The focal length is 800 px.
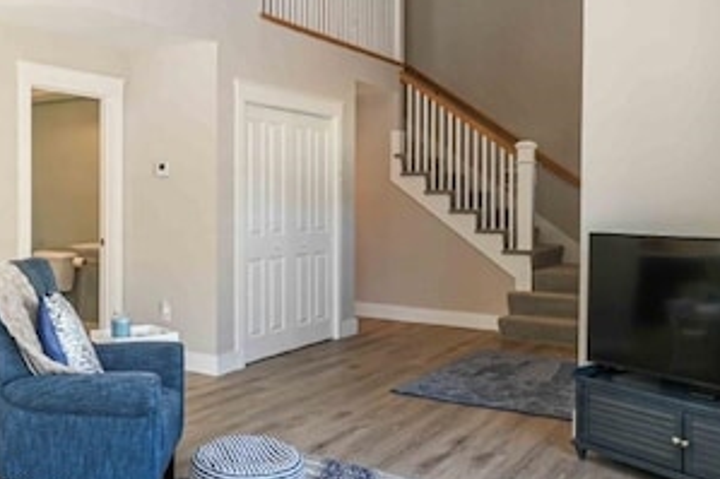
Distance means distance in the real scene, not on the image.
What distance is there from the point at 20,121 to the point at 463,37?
5.45 metres

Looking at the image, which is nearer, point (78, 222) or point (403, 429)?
point (403, 429)

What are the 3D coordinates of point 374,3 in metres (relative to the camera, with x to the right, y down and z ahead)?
(0.12, -2.22, 7.55)

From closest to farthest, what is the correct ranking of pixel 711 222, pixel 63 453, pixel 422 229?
pixel 63 453, pixel 711 222, pixel 422 229

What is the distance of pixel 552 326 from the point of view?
23.2ft

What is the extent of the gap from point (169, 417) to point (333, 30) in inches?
184

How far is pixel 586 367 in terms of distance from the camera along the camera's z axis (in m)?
4.23

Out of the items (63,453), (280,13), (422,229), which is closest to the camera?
(63,453)

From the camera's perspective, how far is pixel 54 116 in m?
8.18

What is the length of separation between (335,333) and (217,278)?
1.79m

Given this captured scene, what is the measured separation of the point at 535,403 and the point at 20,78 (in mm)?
3783

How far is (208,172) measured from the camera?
5.56 m

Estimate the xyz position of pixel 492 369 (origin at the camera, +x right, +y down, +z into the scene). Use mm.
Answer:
(910, 919, 6048)

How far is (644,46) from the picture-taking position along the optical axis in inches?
163

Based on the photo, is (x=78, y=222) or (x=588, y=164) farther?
(x=78, y=222)

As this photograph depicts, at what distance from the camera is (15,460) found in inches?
110

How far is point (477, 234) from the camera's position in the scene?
7.72 metres

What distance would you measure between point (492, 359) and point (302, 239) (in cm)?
174

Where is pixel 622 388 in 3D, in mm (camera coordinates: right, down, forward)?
(1159, 667, 3942)

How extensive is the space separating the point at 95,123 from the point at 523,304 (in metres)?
4.54

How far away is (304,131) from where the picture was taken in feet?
21.8

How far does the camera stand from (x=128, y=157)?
585cm

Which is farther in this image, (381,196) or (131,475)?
(381,196)
